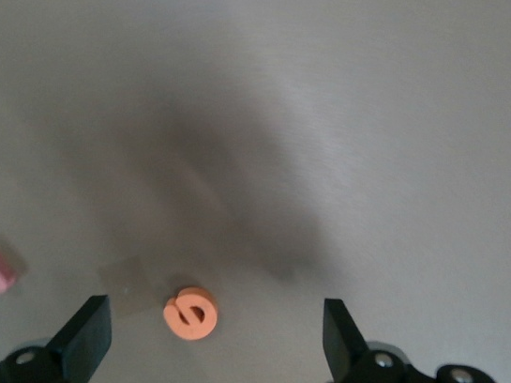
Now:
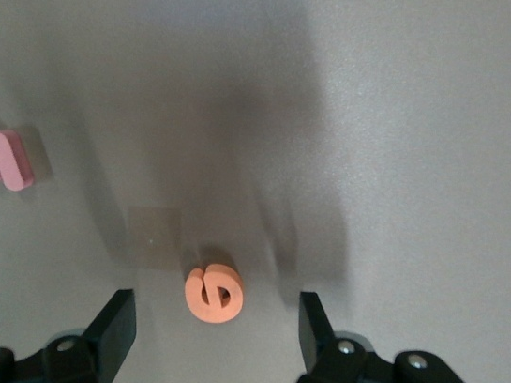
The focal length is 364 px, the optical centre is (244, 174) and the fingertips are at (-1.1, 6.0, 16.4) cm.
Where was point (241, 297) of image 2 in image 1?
[213, 308]
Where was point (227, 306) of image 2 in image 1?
[204, 320]
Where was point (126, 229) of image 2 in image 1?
[100, 288]
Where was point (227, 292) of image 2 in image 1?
[200, 308]
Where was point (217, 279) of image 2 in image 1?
[186, 301]
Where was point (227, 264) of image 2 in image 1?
[192, 285]
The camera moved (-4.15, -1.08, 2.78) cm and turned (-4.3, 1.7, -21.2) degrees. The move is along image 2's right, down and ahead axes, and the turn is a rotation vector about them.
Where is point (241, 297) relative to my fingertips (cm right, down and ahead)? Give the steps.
Same point in image 1: (213, 308)
Lens distortion: small
Without the rotation = (213, 308) rotated by (4.3, -1.7, 21.2) degrees = (162, 257)
Disparity in x = 162 - 241 = -79 px
Pixels from centre = 162 - 244 = -82 px
Depth = (focal length * move right - pixels from centre * move ahead) / disparity = (364 * (-4.15) - (-82) * 2.78) / (-79) = (-1510.6 - (-227.96)) / (-79) = -1282.64 / (-79) = 16.2 cm
Right of the camera = (x - centre x) * depth / focal length = (241 - 244) * 16.2 / 364 = -0.1 cm
Down from the camera = (y - centre y) * depth / focal length = (297 - 174) * 16.2 / 364 = 5.5 cm
From the fingertips = (right, down, depth) - fingertips = (-0.1, 5.5, 16.2) - (-1.1, 6.0, 16.4) = (1.0, -0.5, -0.2) cm
Would the fingertips close on that exact spot? yes
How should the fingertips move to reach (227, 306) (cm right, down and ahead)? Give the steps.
Same point in image 1: (204, 320)
Lens distortion: small
Without the rotation = (204, 320) rotated by (4.3, -1.7, 21.2) degrees = (150, 265)
Disparity in x = 150 - 227 = -77 px
Pixels from centre = 150 - 244 = -94 px
Depth = (focal length * move right - pixels from centre * move ahead) / disparity = (364 * (-4.15) - (-94) * 2.78) / (-77) = (-1510.6 - (-261.32)) / (-77) = -1249.28 / (-77) = 16.2 cm
Right of the camera = (x - centre x) * depth / focal length = (227 - 244) * 16.2 / 364 = -0.8 cm
Down from the camera = (y - centre y) * depth / focal length = (306 - 174) * 16.2 / 364 = 5.9 cm
From the fingertips = (right, down, depth) - fingertips = (-0.8, 5.9, 16.2) - (-1.1, 6.0, 16.4) = (0.3, -0.1, -0.2) cm
Would the fingertips close on that exact spot? yes
